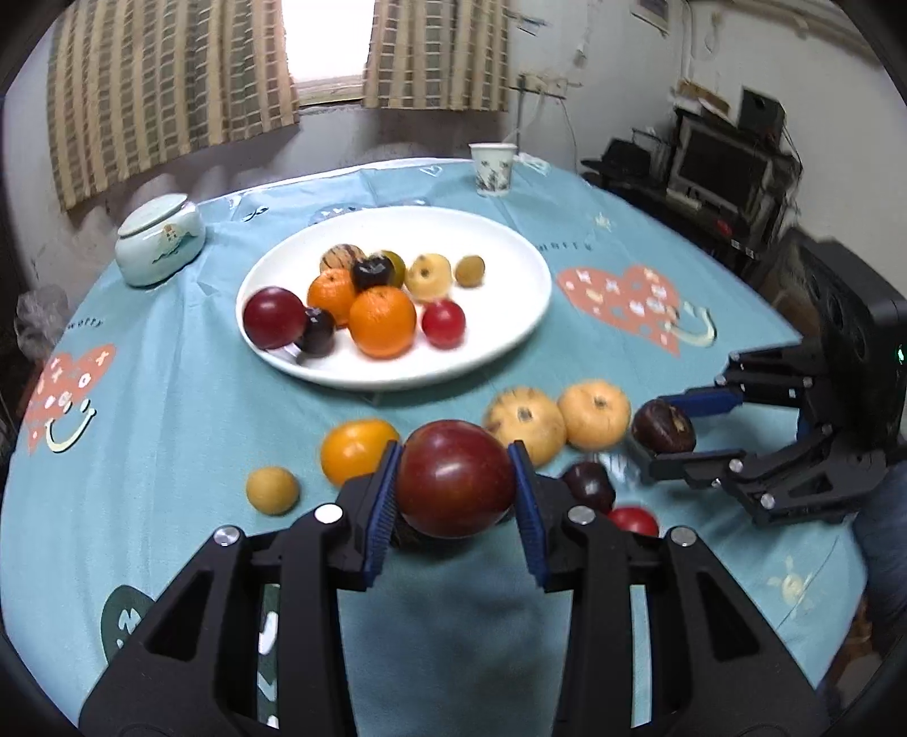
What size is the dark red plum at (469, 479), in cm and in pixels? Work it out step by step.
Actual size ≈ 3.6 cm
Endpoints: (396, 479), (515, 479)
Size in pixels = 515 - 396 = 119 px
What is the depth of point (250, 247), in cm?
35.3
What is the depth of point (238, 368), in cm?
21.9
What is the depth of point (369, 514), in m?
0.08
